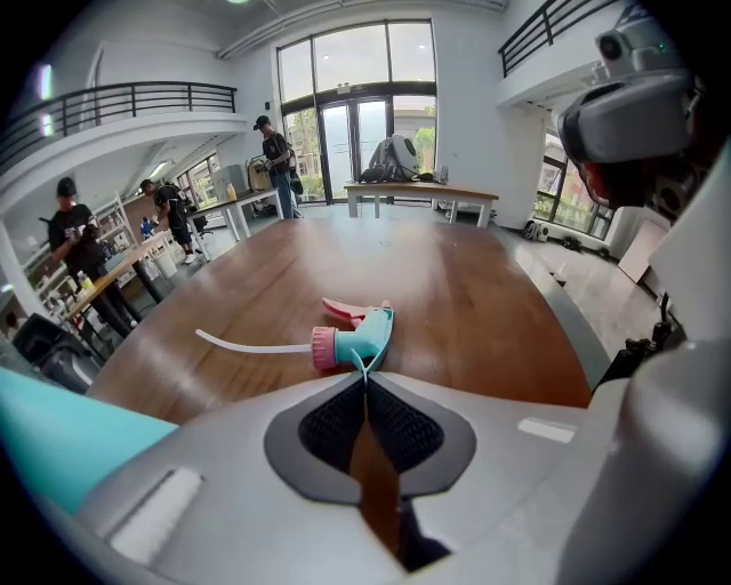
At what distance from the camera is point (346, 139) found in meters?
3.040

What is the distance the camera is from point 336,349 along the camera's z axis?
0.127m

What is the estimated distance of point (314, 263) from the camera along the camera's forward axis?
0.264 metres

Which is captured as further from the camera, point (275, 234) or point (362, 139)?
point (362, 139)

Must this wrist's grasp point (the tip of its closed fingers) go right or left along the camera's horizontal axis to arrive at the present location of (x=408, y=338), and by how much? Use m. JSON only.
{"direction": "right", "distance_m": 0.030}

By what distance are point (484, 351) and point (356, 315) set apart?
0.121 meters

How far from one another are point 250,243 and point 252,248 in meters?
0.036

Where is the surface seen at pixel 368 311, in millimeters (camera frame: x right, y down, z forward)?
(3, 23, 159)

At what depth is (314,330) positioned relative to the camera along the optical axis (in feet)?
0.433

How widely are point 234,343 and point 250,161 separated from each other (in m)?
4.878

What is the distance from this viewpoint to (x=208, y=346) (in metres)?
0.139

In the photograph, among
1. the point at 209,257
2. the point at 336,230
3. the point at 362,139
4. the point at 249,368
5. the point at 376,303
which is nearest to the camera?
the point at 249,368

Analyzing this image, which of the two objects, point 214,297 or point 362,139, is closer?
point 214,297

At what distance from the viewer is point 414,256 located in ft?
0.881

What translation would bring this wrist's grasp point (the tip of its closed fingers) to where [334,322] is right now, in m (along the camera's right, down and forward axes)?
(-0.039, -0.018, 0.057)

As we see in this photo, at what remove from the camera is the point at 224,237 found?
10.048 feet

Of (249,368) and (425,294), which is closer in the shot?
(249,368)

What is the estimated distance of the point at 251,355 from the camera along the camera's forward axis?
0.442 ft

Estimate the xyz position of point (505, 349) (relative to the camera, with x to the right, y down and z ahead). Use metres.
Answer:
(0.129, 0.058, 0.129)

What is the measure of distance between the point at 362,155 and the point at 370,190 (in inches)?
120.91

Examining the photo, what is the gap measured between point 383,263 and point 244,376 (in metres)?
0.217

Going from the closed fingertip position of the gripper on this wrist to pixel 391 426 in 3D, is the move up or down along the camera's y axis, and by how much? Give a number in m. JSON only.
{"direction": "down", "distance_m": 0.023}

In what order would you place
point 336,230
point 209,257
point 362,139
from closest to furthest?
point 336,230 < point 209,257 < point 362,139

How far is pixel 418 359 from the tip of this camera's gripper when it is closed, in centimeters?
4.2

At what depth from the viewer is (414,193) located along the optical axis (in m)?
1.006

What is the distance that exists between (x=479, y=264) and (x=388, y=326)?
203 mm

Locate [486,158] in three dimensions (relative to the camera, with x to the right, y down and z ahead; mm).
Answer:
(2282, -2446, 2417)
